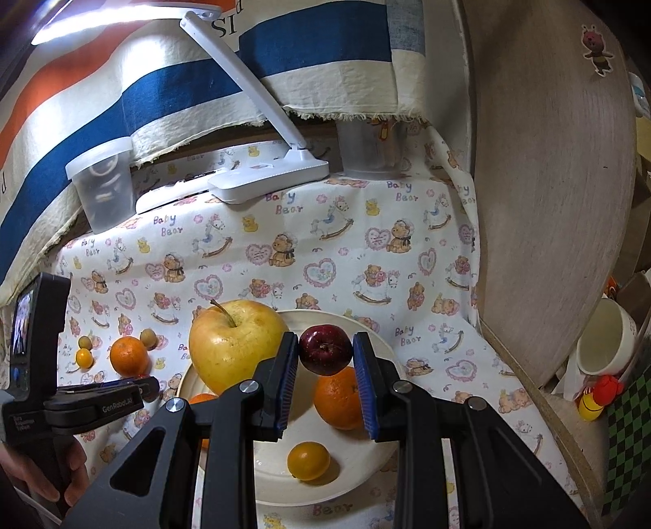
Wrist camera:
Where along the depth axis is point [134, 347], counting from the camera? That's 0.204 m.
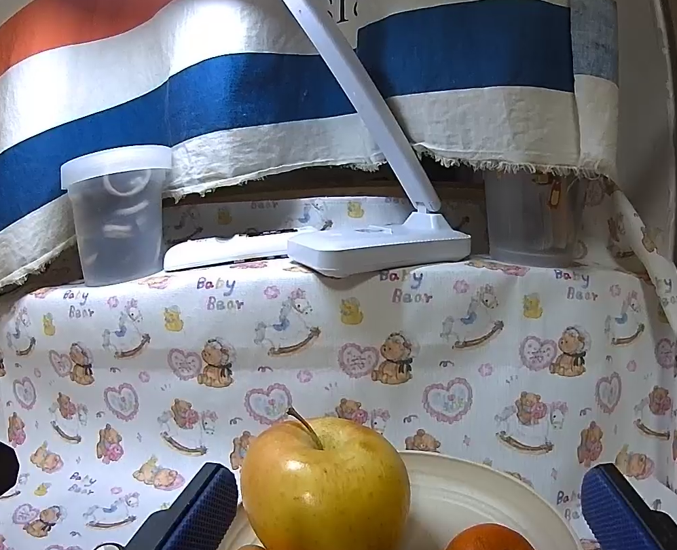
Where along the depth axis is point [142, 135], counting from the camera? That's 0.363 m.
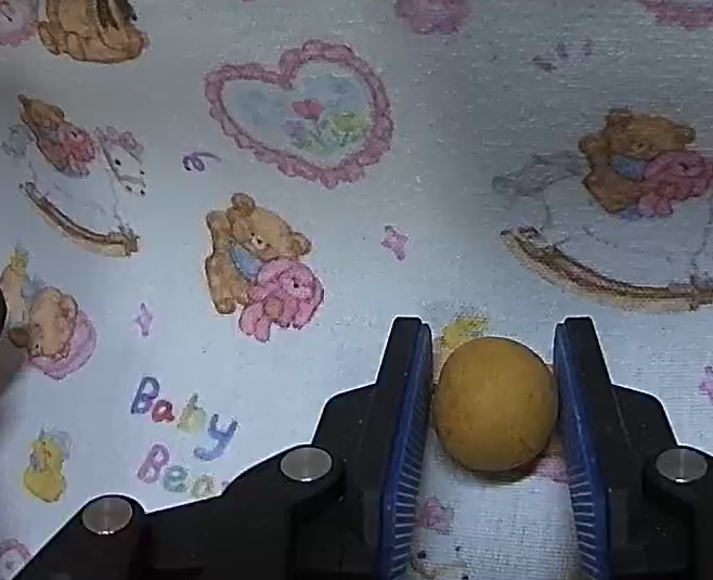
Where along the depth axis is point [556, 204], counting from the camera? That's 0.115 m.
